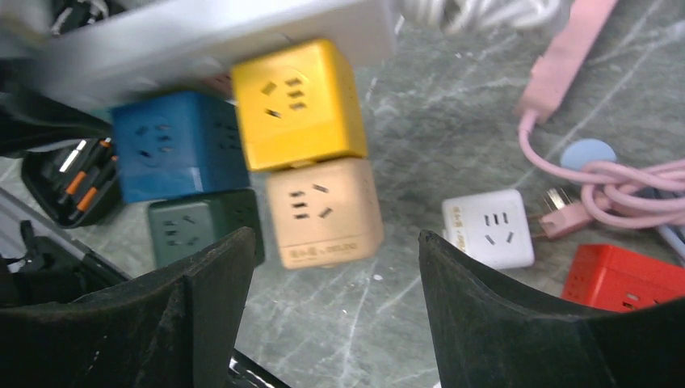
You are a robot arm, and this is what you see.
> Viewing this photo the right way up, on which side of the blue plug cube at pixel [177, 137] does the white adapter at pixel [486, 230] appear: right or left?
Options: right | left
right
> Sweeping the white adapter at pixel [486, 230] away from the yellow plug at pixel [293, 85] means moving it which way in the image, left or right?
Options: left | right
right
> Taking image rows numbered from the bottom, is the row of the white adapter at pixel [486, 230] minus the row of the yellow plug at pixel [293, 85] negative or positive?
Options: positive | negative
negative
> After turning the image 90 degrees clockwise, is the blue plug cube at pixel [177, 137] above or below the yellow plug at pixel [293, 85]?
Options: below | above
above
